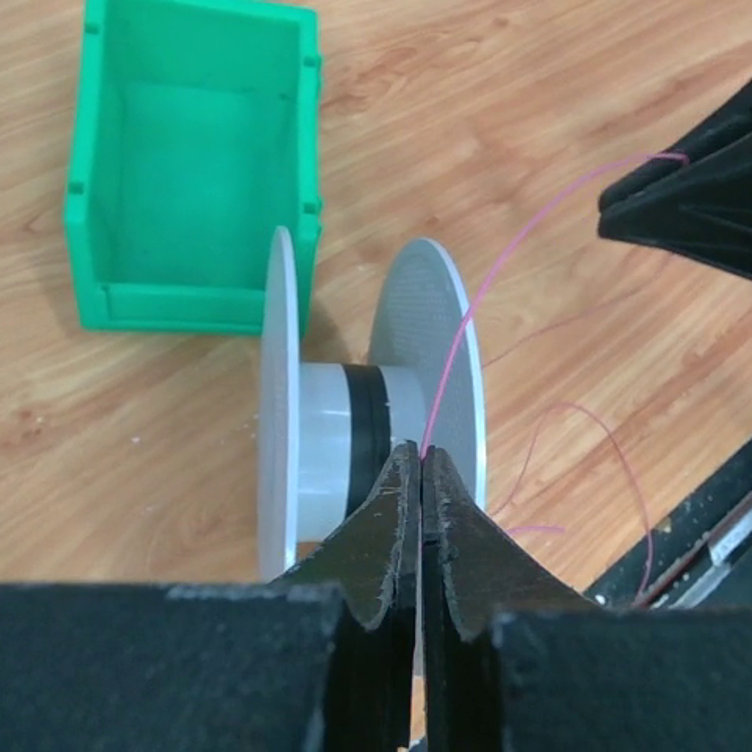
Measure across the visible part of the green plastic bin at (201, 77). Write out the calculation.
True size ≈ 12.1 cm
Edges: (69, 167), (317, 167)
Apparent size = 317 - 69 = 248 px
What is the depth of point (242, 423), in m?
0.402
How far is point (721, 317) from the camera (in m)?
0.521
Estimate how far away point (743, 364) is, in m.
0.518
